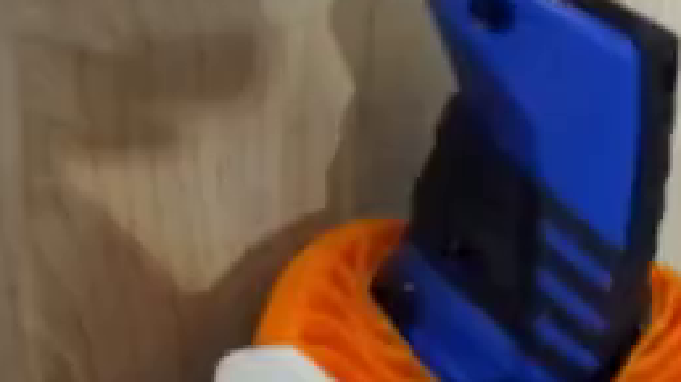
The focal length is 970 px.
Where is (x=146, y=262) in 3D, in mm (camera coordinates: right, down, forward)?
(-34, 13, 184)

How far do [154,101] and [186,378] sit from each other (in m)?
0.054

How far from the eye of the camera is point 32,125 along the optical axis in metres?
0.169

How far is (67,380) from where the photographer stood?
0.595ft

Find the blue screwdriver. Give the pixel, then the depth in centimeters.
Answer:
(531, 256), 16.3 centimeters

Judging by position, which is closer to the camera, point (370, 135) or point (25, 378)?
point (25, 378)

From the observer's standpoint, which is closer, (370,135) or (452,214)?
(452,214)

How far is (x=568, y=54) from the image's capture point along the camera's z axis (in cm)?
15.3

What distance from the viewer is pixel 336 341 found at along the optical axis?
0.553ft

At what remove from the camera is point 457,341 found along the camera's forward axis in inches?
6.76

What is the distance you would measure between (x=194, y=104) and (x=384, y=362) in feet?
0.188

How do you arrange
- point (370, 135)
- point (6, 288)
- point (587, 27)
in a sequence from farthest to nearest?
point (370, 135), point (6, 288), point (587, 27)

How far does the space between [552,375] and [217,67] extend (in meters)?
0.082

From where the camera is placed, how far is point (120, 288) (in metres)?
0.182

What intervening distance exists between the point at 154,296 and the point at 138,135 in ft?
0.099

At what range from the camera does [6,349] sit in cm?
17.5

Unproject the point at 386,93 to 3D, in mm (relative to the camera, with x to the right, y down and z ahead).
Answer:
(10, -20, 201)

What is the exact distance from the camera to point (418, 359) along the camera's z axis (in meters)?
0.175
